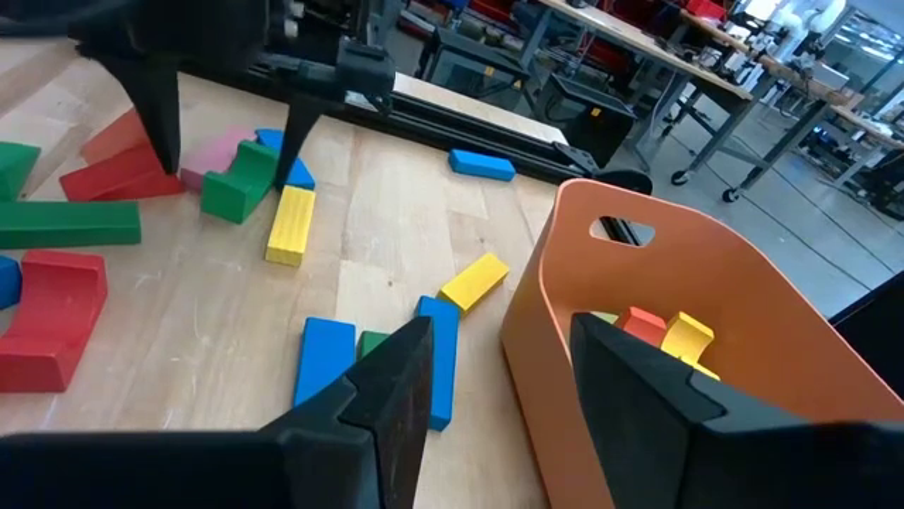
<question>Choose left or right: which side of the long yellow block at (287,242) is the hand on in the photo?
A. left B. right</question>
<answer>B. right</answer>
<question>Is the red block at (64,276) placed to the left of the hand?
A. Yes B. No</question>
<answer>A. Yes</answer>
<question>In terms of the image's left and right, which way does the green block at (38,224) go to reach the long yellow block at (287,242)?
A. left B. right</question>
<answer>B. right</answer>
